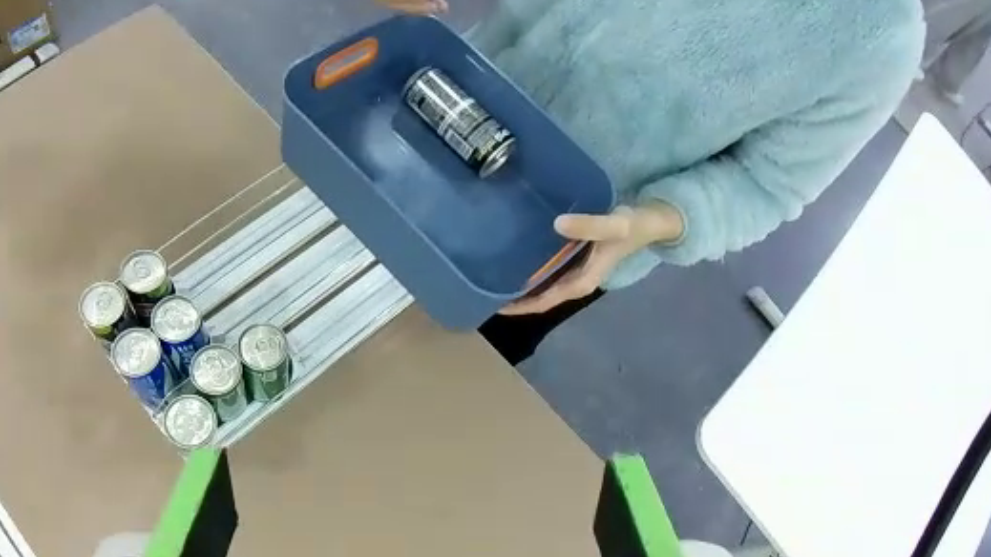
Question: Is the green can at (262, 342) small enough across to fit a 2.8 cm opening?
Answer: nope

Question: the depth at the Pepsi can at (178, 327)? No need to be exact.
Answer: I'd say 67 cm.

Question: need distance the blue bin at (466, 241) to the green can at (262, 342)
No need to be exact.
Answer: Straight line: 23 cm.

